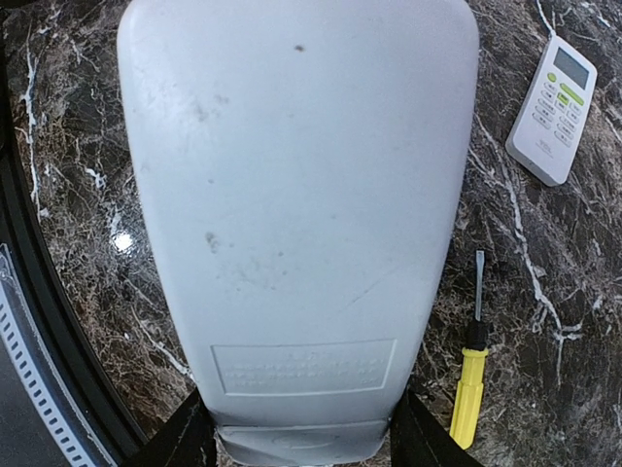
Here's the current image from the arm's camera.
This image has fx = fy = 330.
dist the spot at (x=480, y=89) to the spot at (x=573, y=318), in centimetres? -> ~19.7 cm
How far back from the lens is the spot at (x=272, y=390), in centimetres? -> ~6.6 cm
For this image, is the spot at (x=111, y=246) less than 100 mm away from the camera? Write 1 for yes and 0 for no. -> 0
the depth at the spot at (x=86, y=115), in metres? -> ~0.250 m
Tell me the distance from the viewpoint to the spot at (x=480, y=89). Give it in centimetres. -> ~21.8 cm
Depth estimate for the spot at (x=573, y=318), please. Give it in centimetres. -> ~19.9 cm
